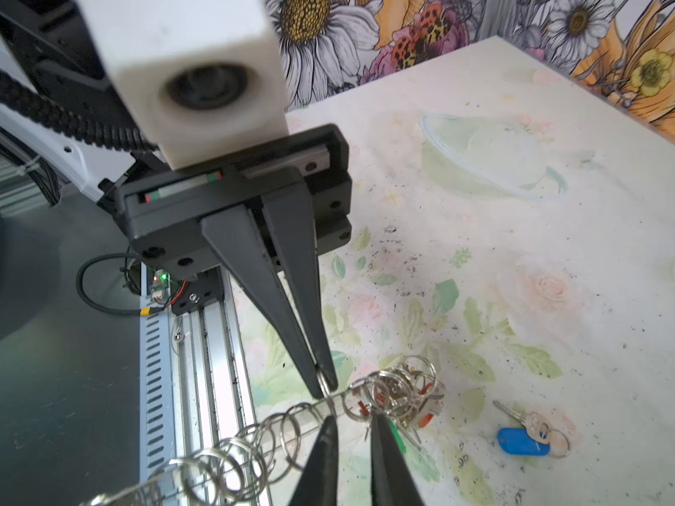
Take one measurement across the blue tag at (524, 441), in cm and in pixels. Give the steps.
Real size: about 4.2 cm
Edge pixels: (497, 440), (540, 443)
Size in pixels = sqrt((540 - 497)^2 + (443 - 440)^2) = 43 px
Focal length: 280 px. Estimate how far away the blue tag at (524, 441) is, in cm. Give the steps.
Depth = focal length * real size / size in pixels = 280 * 4.2 / 43 = 27.3 cm
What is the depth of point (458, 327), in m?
0.342
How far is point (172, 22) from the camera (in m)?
0.052
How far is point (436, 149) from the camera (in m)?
0.498
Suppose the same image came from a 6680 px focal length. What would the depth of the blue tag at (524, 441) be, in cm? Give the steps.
Depth = focal length * real size / size in pixels = 6680 * 4.2 / 43 = 652.5 cm
